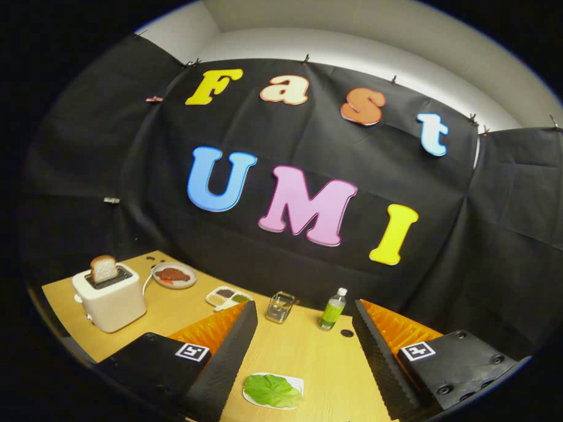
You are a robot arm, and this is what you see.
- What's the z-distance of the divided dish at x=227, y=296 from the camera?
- approximately 0.694 metres
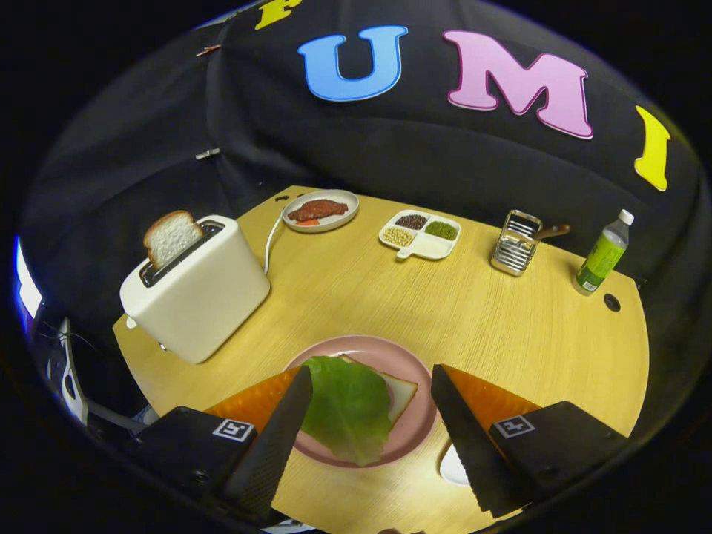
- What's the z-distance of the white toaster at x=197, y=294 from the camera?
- approximately 0.284 metres
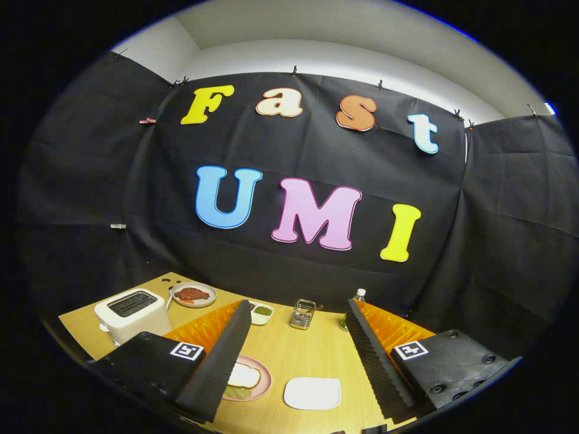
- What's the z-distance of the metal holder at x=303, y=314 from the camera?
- approximately 0.627 metres
